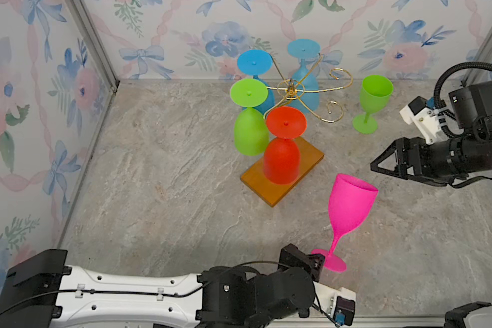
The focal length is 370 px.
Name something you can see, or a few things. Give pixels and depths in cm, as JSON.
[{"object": "gold wire rack wooden base", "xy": [296, 87], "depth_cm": 78.3}, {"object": "red wine glass", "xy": [283, 124], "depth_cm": 69.3}]
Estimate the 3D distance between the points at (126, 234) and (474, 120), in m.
0.794
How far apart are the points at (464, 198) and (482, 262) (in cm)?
16.5
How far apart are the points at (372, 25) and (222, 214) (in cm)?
69.8
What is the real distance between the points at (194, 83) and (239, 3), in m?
0.318
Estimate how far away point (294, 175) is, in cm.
81.5
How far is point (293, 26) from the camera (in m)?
1.115
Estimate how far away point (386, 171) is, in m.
0.625
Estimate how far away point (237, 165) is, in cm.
103.2
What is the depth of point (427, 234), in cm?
91.1
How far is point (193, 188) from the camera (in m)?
0.990
